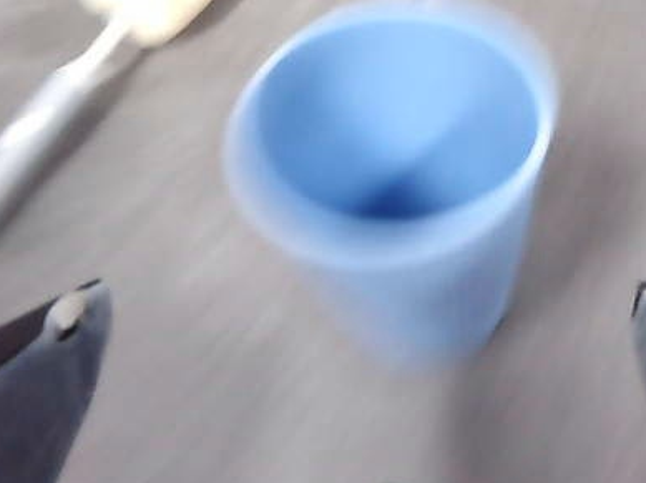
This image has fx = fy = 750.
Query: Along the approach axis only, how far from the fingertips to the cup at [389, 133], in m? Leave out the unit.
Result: 0.118
